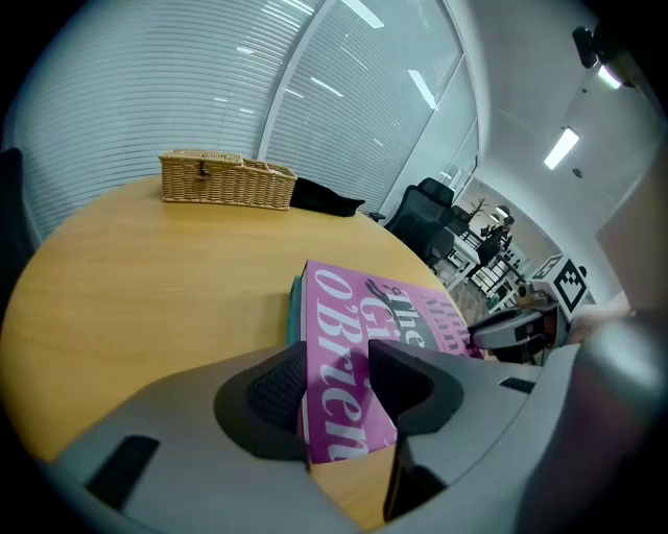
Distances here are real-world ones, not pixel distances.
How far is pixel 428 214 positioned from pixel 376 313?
1.497 m

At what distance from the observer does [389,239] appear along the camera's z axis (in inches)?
21.34

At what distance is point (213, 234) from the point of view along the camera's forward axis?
22.0cm

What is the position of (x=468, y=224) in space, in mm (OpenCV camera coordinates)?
(2147, -672, 2052)

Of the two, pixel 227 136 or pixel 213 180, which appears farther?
pixel 227 136

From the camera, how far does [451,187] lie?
2108mm

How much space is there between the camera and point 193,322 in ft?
0.399

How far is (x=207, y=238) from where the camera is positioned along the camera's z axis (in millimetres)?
209

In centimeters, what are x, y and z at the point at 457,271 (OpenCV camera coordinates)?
(198.5, 8.7, 217.1)

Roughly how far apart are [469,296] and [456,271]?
935 mm

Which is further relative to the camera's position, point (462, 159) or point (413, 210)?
point (462, 159)

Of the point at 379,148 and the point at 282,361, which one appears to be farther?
the point at 379,148

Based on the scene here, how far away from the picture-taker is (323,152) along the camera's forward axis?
684 millimetres

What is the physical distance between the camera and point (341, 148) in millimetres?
720

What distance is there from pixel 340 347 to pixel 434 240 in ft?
5.081

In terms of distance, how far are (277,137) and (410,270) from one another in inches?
27.83

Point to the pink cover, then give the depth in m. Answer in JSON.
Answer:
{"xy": [361, 345], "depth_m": 0.108}

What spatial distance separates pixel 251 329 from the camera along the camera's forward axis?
14.6 centimetres
